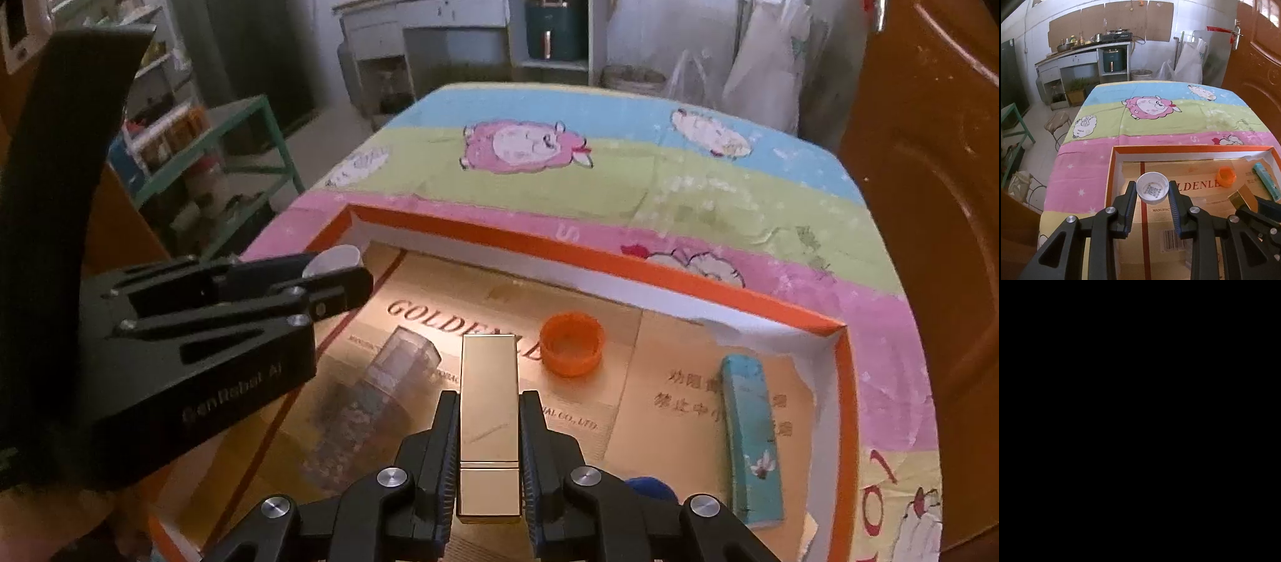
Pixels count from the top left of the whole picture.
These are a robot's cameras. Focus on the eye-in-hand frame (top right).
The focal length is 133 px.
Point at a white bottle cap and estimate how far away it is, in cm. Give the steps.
Location: (1153, 188)
Edges: (1152, 171), (1152, 204)
Size in pixels = 204 - 171 = 33 px
Physical size: about 3.1 cm
Depth = focal length * physical size / size in pixels = 133 * 3.1 / 33 = 12.5 cm
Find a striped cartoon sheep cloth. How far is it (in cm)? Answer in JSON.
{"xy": [1154, 108], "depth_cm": 28.8}
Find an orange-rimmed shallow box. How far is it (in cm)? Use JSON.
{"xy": [1189, 149], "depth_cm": 17.5}
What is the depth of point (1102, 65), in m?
1.18
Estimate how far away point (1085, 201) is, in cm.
14.2
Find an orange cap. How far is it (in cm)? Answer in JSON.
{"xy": [1226, 176], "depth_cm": 17.0}
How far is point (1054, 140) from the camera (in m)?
1.06
